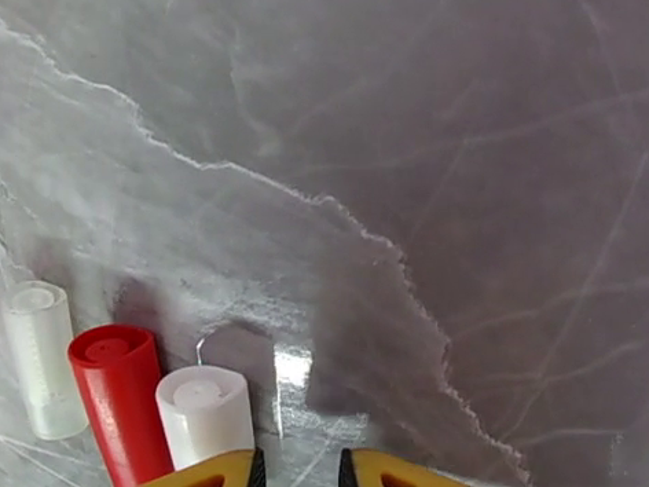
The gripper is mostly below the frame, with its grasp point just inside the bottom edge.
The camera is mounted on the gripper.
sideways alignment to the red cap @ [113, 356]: Left 3.7 cm.
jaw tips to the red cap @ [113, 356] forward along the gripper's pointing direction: 1.9 cm.
